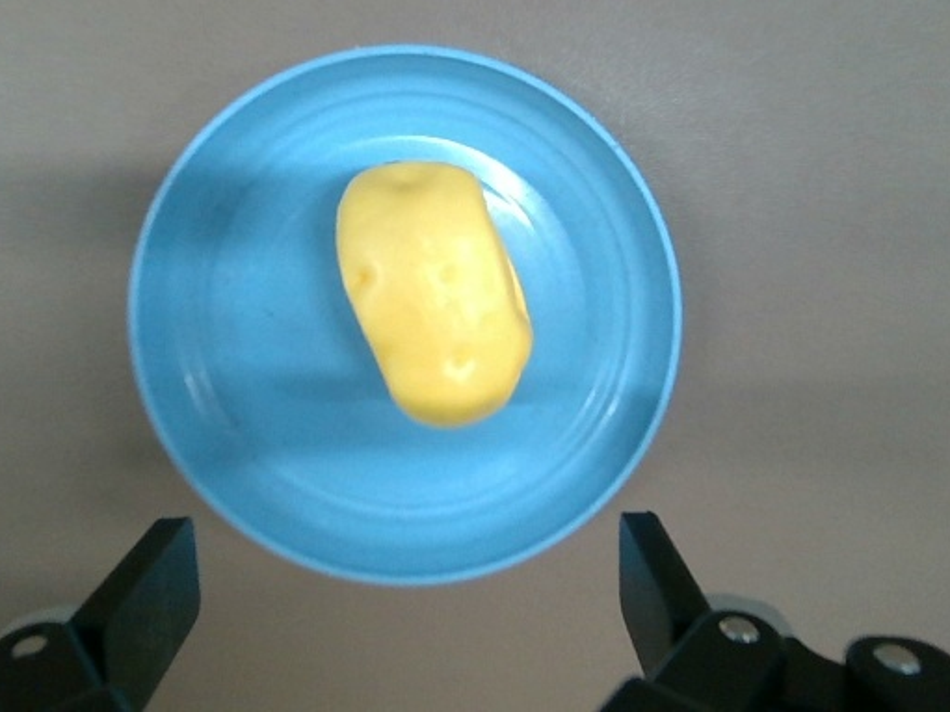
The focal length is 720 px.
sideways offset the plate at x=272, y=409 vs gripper 2.3 inches to the left
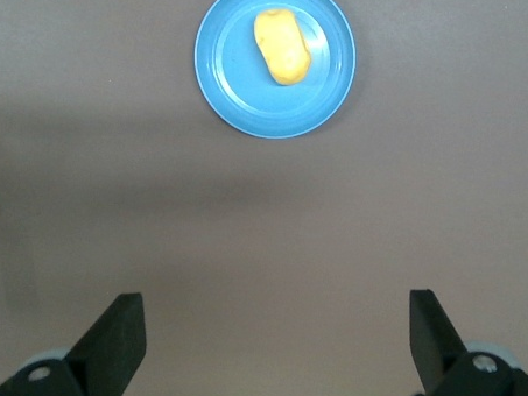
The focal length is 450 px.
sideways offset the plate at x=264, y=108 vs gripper 1.6 inches to the left
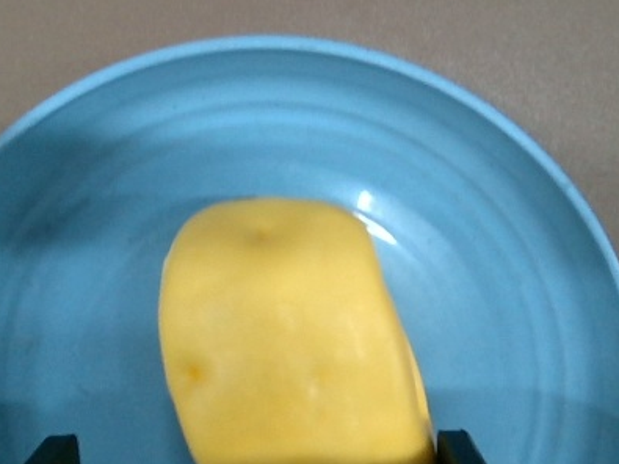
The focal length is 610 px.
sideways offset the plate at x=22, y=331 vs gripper 2.5 inches to the left
